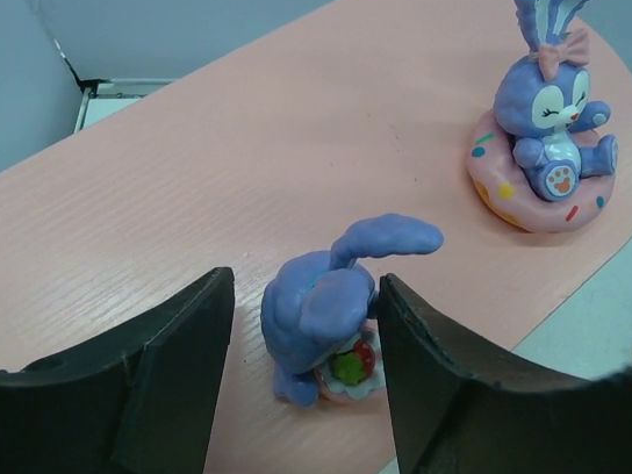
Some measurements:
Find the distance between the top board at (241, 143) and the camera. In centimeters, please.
19.8 cm.
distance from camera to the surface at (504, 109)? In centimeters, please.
17.1 cm.
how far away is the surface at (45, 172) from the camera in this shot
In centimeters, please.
18.6 cm.
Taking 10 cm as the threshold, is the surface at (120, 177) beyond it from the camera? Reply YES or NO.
YES.
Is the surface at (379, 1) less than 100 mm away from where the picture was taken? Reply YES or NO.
NO.
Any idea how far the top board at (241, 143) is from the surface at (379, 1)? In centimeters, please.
11.0 cm.
